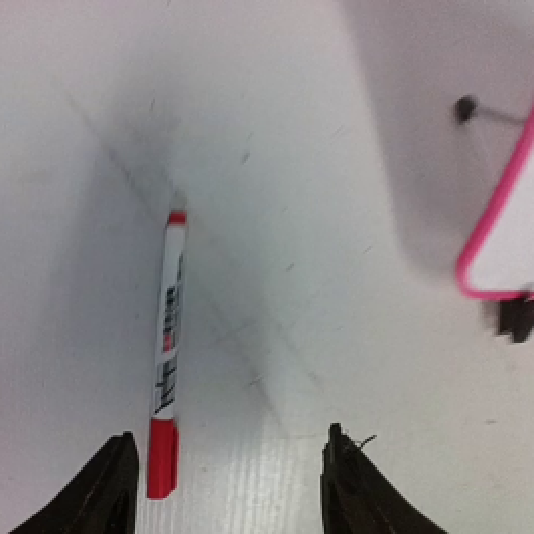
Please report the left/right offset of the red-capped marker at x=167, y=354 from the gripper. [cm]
3.2 to the left

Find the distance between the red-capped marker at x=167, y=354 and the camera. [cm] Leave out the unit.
17.8

